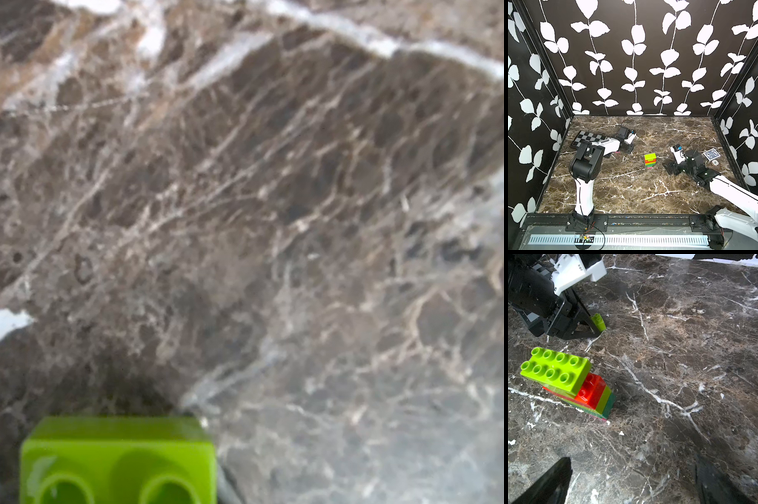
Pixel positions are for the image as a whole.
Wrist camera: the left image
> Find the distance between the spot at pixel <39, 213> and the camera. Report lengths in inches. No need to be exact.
It's about 4 in away.
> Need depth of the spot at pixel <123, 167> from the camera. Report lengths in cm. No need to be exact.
It's 10 cm away.
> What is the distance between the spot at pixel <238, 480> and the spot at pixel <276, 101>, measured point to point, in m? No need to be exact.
Somewhere around 0.07 m.
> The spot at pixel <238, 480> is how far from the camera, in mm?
I'd estimate 99 mm.
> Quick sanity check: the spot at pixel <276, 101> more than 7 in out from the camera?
no
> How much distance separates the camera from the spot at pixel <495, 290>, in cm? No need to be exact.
The camera is 12 cm from the spot at pixel <495, 290>.
